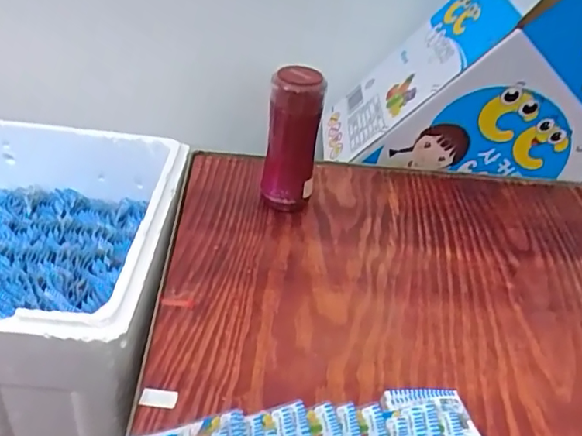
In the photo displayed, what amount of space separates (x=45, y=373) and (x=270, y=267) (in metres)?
0.27

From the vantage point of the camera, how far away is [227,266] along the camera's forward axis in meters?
0.67

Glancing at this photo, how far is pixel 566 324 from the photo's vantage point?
64.8 centimetres

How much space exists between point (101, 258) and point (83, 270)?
32mm

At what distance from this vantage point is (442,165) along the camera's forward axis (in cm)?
88.4

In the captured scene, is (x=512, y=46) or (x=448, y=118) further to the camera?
(x=448, y=118)

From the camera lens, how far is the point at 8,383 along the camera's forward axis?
55.3 centimetres

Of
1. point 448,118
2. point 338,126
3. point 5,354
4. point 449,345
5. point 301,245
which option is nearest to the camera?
point 5,354

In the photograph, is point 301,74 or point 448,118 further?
point 448,118

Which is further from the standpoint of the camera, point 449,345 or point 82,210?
point 82,210

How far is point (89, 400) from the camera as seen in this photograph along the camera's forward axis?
0.57 meters

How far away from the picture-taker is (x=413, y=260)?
27.04 inches

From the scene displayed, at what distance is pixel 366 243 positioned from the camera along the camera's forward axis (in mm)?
725

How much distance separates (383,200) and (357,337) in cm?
26.4

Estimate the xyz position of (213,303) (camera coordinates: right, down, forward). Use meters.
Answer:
(-0.085, 0.095, 0.598)

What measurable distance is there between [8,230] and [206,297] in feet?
1.26

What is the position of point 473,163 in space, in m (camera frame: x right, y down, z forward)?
(0.292, -0.088, 0.878)

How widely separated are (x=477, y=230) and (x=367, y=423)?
393mm

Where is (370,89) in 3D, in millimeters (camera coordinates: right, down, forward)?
(143, -233, 991)

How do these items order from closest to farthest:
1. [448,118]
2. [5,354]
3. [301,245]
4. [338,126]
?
[5,354]
[301,245]
[448,118]
[338,126]

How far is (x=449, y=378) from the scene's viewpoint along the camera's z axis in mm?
555

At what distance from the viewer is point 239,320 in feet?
1.91

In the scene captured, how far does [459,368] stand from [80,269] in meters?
0.50
